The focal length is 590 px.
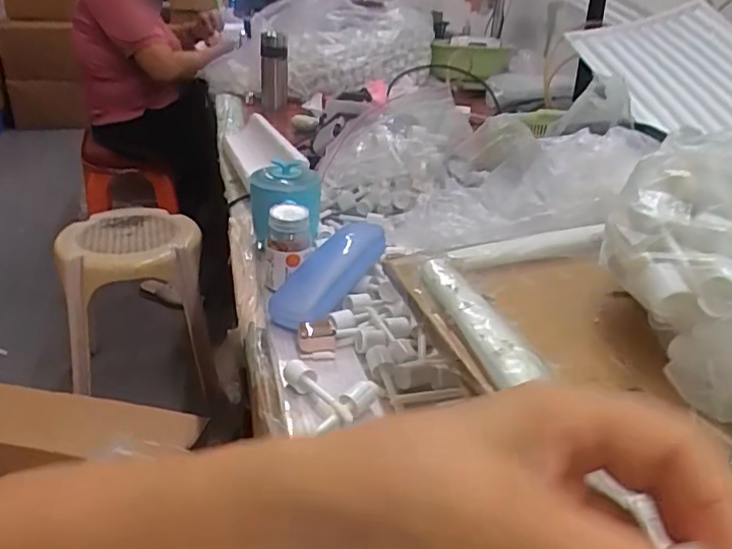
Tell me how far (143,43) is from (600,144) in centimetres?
182.8

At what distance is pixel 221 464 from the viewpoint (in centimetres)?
19.7

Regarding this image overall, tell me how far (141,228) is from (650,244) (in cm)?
135.9

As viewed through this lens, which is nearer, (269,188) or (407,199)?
(269,188)

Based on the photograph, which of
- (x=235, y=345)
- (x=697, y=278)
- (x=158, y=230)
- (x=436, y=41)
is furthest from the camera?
(x=436, y=41)

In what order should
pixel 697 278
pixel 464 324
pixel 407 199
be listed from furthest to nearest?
pixel 407 199 → pixel 464 324 → pixel 697 278

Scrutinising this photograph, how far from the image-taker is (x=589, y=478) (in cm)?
20.2

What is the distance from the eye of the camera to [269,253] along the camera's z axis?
0.584 metres

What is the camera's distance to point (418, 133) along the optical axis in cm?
84.0

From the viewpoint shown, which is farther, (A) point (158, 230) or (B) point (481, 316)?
(A) point (158, 230)

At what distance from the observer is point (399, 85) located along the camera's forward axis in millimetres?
1491

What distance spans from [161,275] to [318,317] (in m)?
0.938

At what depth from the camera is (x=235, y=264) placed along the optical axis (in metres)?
0.657

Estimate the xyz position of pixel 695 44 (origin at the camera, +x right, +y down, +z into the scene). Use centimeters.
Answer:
(65.4, -45.9, 121.6)

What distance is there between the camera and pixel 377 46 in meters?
1.678

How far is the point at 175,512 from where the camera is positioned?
19.8 centimetres

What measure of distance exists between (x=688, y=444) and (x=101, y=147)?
2.239m

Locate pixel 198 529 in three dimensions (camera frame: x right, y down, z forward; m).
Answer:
(-0.056, 0.085, 0.193)

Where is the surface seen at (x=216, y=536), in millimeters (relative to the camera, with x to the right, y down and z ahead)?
(-50, 86, 191)

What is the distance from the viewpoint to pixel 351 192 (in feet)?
2.582

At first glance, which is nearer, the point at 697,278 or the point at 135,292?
the point at 697,278

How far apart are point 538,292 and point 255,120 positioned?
0.914m

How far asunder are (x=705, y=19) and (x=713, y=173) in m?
0.987
